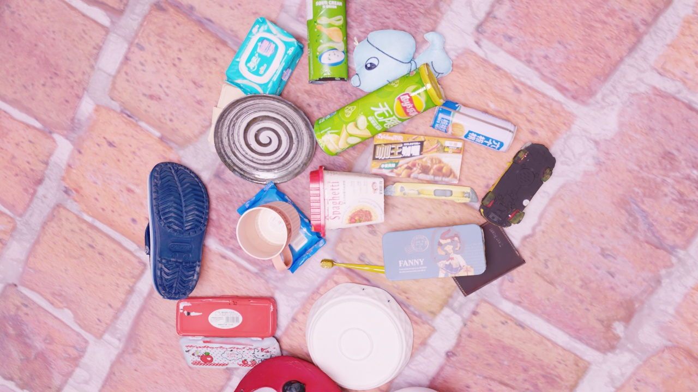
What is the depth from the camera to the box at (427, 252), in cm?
85.9
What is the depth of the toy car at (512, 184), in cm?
84.1
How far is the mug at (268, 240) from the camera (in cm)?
83.3
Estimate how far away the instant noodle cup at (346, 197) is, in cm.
86.2
